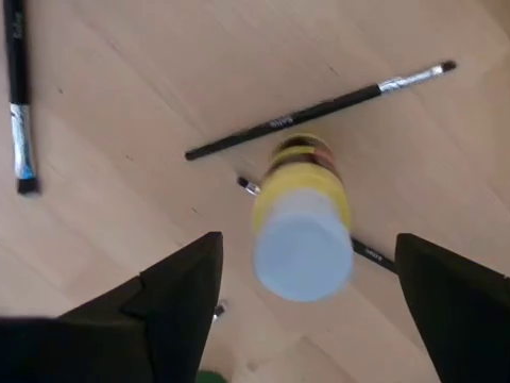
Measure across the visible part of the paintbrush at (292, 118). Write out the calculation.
True size ≈ 14.1 cm
Opposite edges: (185, 156), (454, 62)
Size in pixels = √((454 − 185)² + (156 − 62)²) = 285 px
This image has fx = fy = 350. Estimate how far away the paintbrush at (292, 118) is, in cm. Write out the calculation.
Distance = focal length × true size / size in pixels = 350 × 14.1 / 285 = 17.3 cm
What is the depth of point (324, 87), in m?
0.17
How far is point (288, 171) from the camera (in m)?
0.12
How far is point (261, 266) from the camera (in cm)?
9.2
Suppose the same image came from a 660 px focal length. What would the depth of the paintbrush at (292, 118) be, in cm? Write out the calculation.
Distance = focal length × true size / size in pixels = 660 × 14.1 / 285 = 32.7 cm
